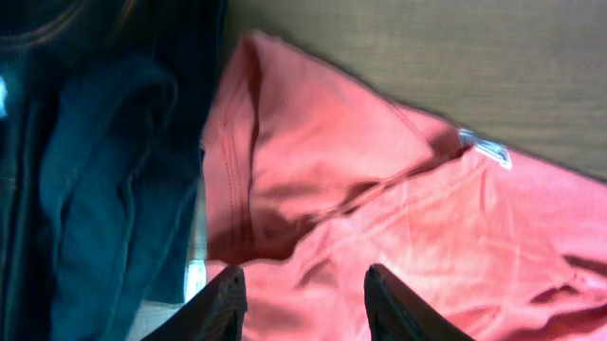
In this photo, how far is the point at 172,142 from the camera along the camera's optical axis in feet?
0.418

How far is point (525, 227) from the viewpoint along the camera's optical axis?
0.240 metres

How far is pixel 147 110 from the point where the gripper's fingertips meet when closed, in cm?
8.2

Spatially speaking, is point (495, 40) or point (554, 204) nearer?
point (495, 40)

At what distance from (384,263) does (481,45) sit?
0.170 m

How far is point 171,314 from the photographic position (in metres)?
0.183

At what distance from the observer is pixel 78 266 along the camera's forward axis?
118mm

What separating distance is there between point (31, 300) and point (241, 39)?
0.157m

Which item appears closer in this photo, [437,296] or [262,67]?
[262,67]

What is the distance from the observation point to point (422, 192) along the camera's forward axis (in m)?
0.214

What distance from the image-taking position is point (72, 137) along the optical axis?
10.3cm

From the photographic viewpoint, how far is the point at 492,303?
238 millimetres

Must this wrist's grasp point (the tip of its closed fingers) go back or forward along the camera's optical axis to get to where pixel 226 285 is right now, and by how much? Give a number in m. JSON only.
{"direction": "back", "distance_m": 0.018}

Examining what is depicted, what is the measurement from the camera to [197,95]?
0.161m

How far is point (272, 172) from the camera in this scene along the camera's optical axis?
0.619 feet

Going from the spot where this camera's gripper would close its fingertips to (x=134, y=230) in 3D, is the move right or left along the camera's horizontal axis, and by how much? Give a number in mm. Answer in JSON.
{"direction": "left", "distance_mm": 69}

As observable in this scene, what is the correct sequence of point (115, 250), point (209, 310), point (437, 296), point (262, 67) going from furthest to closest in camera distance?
point (437, 296) > point (262, 67) > point (115, 250) > point (209, 310)

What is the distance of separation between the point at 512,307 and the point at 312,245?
178mm

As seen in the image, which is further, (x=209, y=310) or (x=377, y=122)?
(x=377, y=122)

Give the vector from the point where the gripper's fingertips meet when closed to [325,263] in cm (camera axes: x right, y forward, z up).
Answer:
(1.4, 10.5, -2.7)

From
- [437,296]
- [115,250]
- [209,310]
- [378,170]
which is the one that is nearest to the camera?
[209,310]

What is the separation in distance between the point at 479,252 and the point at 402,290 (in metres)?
0.195

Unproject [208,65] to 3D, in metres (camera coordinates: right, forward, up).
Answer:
(-0.051, 0.161, 0.055)

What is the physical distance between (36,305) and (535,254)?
0.311 m

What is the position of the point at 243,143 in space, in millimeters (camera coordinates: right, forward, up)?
(-38, 186, 16)

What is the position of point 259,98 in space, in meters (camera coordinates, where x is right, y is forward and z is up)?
(-0.028, 0.185, 0.043)

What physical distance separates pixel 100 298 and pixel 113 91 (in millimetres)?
82
